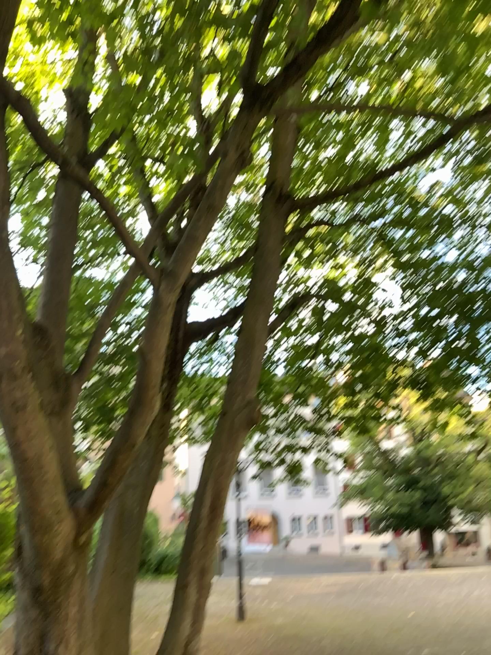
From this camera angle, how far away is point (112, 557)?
3.48 m

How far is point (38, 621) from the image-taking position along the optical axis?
3258 mm

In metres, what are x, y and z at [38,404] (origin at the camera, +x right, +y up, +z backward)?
(-1.02, -0.41, -2.70)

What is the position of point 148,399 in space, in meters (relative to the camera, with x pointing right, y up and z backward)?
(-0.50, -0.41, -2.87)

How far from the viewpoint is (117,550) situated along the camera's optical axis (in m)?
3.53

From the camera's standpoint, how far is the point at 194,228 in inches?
109

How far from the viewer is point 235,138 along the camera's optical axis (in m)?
2.72

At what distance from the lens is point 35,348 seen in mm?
2715

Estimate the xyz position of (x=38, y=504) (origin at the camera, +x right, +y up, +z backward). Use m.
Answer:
(-1.12, -1.00, -2.97)

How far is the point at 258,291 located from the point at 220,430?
3.35ft

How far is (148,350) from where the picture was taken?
2.84 m

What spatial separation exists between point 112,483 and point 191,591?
1.08 metres

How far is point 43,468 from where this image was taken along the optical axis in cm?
285

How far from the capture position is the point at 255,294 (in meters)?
3.98

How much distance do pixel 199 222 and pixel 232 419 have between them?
1560mm
